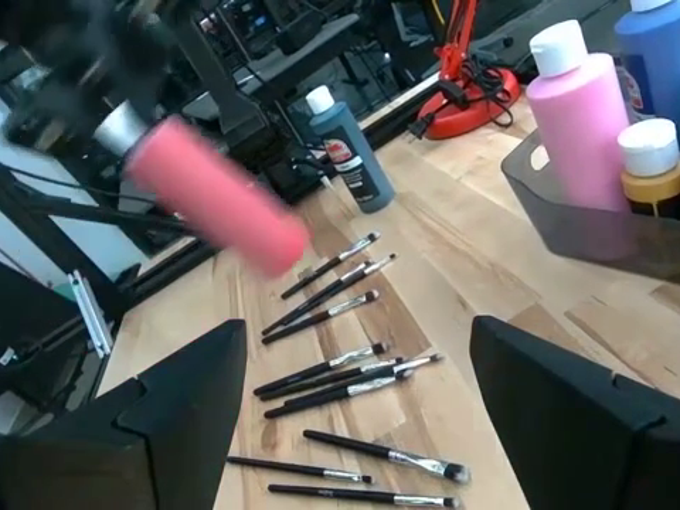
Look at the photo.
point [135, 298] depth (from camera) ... 784 mm
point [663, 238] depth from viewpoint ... 287 mm
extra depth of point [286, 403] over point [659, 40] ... 110 mm
